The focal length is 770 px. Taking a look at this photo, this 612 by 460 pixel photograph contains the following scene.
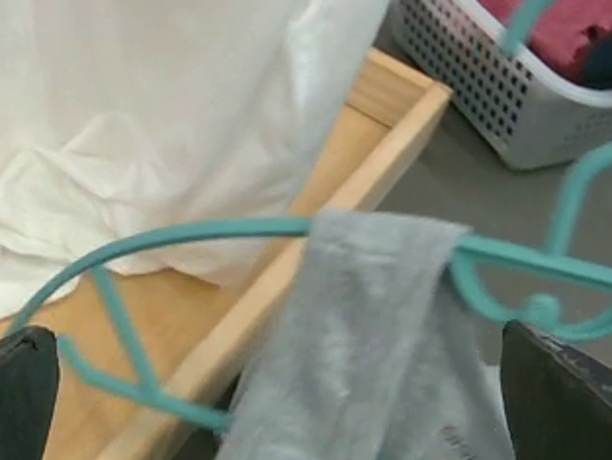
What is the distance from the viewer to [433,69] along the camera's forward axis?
63.5 centimetres

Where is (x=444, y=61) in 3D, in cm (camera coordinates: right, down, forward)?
(11.0, -13.4, 61.6)

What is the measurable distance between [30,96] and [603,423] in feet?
1.253

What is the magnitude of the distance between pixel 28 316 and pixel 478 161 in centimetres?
36.3

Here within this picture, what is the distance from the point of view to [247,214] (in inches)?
14.51

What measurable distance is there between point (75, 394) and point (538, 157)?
388mm

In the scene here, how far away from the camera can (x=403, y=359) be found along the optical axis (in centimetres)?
24.7

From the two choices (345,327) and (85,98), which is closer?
(345,327)

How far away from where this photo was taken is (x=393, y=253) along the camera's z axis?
24.1 cm

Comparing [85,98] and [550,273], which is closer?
[550,273]

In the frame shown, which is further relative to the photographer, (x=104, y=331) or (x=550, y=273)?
(x=104, y=331)

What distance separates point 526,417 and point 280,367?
0.139 m

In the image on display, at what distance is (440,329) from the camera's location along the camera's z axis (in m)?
0.253

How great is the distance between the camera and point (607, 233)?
58.3 centimetres

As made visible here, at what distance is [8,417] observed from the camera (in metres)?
0.120

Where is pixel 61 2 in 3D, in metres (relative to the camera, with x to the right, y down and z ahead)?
(-0.125, -0.116, 0.385)

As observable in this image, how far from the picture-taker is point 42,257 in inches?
16.29
